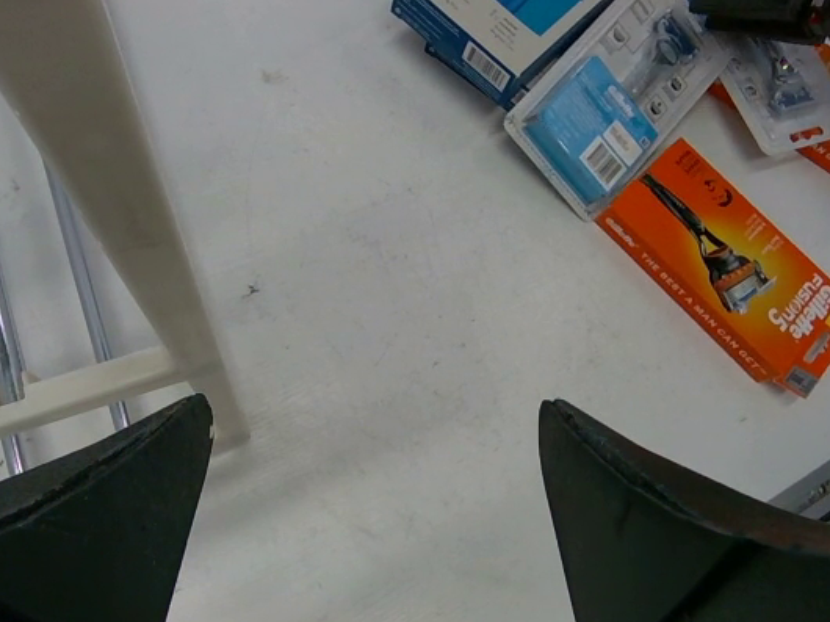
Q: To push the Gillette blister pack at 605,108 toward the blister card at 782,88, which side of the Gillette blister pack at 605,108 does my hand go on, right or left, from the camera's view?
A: left
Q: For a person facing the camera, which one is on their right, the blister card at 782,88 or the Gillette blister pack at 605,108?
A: the Gillette blister pack
